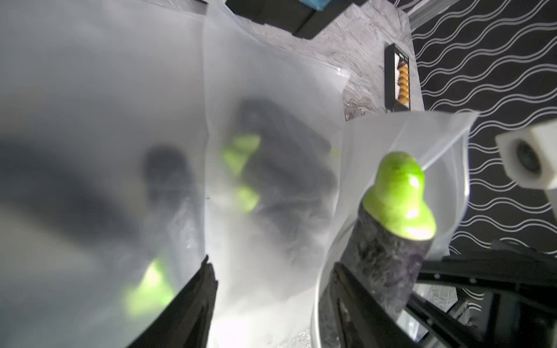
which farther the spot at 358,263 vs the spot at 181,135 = spot at 181,135
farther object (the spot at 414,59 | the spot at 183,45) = spot at 414,59
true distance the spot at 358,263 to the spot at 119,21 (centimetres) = 26.6
